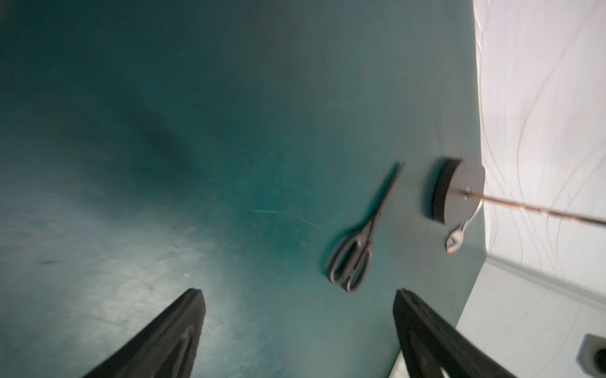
**Which way should the end effector shift to line up with the black scissors at (371,230), left or right?**
right

**find the forward offset of the black scissors at (371,230) from the fingertips along the tool axis
Give it in centimeters. Round it. Write numbers in words.**
fifteen centimetres

